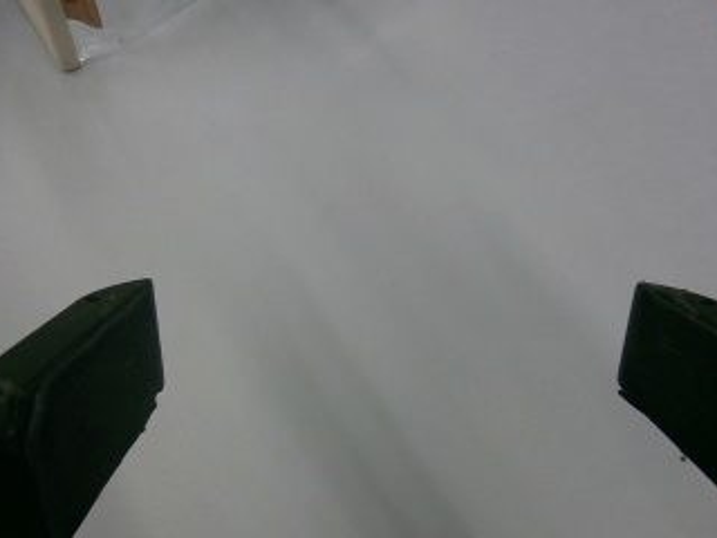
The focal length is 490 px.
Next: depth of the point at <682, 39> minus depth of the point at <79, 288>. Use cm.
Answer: 7.2 cm
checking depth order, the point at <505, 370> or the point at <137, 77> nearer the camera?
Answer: the point at <505, 370>
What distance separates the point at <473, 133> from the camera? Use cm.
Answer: 25.1 cm
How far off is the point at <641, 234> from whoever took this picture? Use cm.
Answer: 23.1 cm
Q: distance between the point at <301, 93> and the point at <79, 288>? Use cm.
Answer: 14.6 cm
